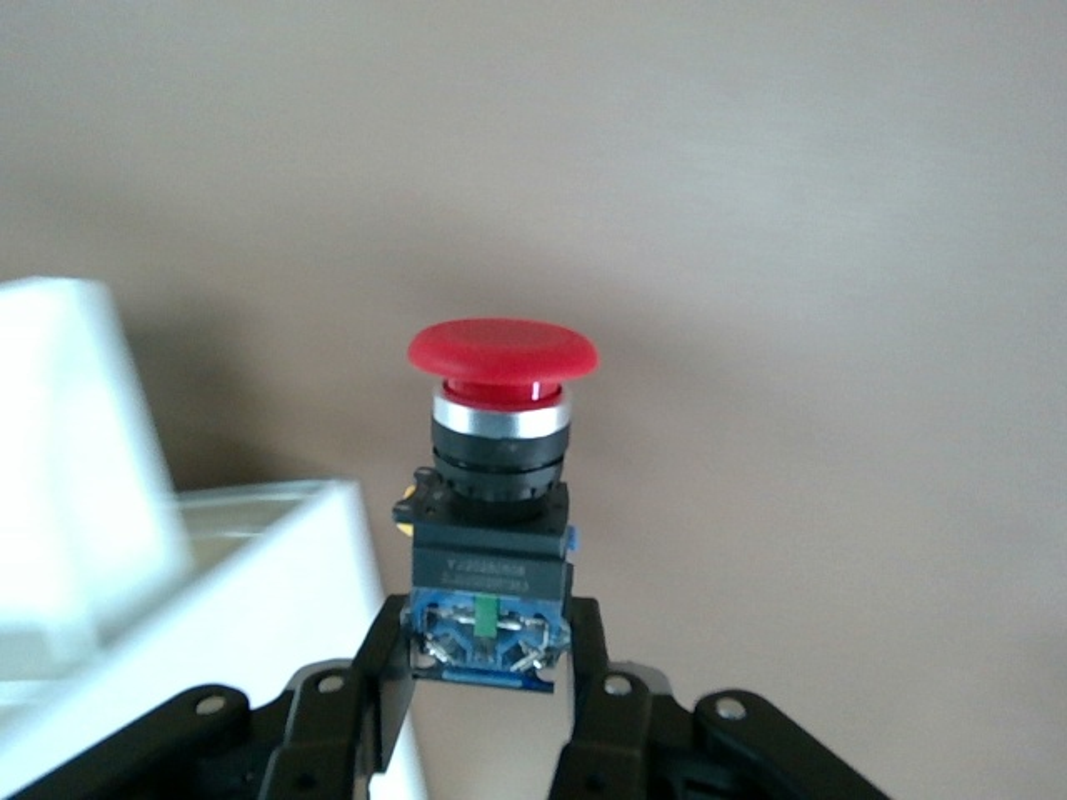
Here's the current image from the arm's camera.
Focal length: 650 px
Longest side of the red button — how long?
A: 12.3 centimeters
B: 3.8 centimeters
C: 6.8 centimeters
B
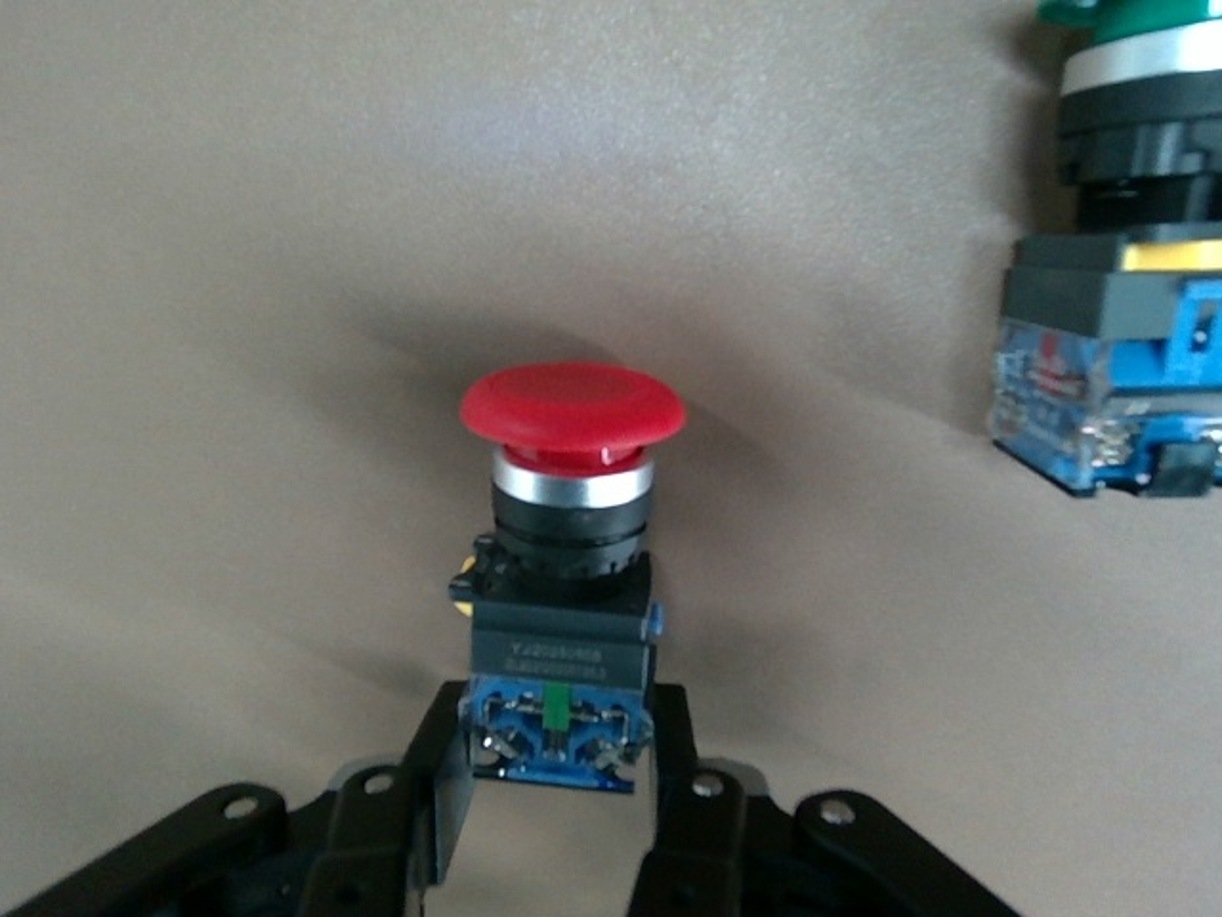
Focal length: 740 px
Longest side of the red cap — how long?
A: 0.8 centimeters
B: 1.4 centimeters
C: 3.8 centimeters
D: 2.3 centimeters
C
